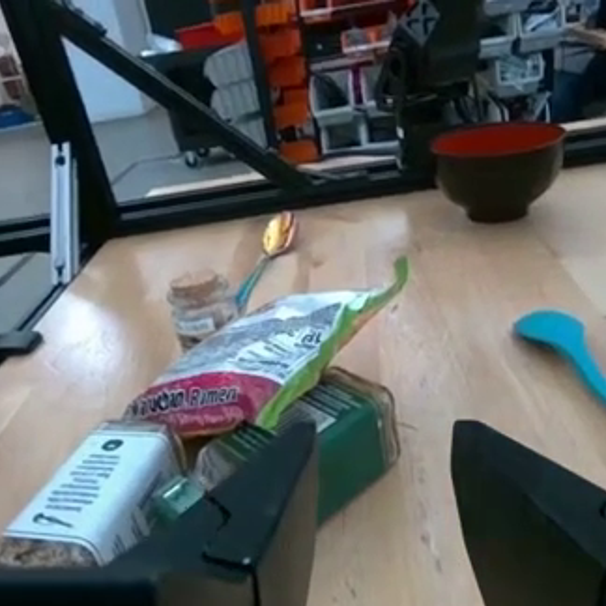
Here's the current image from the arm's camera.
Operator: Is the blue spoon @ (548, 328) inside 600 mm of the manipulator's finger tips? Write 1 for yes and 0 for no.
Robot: 1
